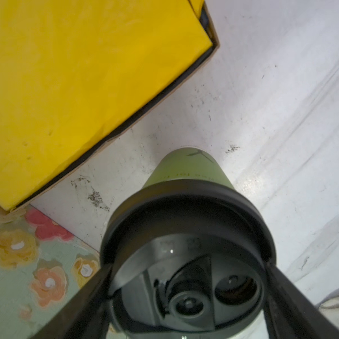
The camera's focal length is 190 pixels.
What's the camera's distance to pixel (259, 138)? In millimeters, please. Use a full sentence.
The camera is separated from pixel (259, 138) by 177 mm.
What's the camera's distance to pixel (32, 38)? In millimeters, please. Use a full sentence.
The camera is separated from pixel (32, 38) by 129 mm.
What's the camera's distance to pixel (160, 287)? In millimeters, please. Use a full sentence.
The camera is separated from pixel (160, 287) by 78 mm.
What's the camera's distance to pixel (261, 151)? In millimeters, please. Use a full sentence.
The camera is separated from pixel (261, 151) by 181 mm.
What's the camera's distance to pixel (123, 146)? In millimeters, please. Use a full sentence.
The camera is separated from pixel (123, 146) by 195 mm.
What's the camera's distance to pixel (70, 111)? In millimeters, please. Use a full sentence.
The camera is separated from pixel (70, 111) by 143 mm.
